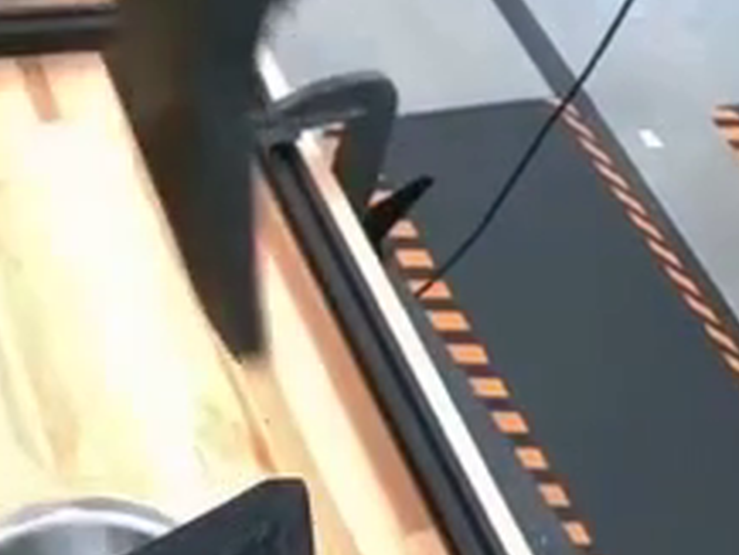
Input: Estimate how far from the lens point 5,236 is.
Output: 0.612 m.
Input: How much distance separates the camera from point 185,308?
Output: 0.608 m.
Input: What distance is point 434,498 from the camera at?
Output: 0.555 m.
